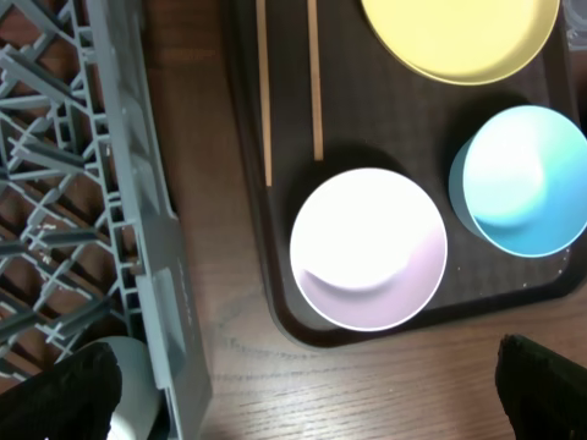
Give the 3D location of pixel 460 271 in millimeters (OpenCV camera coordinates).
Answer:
(149, 46, 351)

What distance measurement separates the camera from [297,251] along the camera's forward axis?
314mm

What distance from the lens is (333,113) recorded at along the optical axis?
33.8cm

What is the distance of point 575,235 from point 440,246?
0.123m

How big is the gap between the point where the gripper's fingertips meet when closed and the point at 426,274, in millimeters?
234

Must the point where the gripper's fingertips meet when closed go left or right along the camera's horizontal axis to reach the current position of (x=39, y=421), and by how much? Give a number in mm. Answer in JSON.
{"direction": "left", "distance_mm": 48}

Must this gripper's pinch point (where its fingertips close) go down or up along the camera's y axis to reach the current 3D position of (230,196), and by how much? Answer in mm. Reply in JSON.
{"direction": "up", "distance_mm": 54}

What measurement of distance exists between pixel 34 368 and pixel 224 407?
0.149m

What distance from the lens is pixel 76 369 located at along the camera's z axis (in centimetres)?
8.3

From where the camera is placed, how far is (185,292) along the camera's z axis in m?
0.300

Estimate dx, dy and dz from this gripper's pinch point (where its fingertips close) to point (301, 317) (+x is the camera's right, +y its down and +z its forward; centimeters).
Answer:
(0.6, 4.8, 23.9)

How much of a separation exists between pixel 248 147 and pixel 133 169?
0.388 ft

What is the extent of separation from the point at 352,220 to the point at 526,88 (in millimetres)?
207

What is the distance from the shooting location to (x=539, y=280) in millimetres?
360

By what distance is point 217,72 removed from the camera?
328mm

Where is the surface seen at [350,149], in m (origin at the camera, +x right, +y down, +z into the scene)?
(0.049, -0.060, 0.339)

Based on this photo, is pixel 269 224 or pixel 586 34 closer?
pixel 269 224

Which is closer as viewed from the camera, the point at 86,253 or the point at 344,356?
the point at 86,253

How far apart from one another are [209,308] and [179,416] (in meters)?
0.109

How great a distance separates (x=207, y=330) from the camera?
0.327 m

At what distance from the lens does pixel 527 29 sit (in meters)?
0.350

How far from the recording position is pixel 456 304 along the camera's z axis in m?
0.350

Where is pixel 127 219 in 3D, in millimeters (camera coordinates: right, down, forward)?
(-92, 0, 222)

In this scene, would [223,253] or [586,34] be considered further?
[586,34]

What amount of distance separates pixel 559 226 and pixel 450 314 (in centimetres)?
11.9
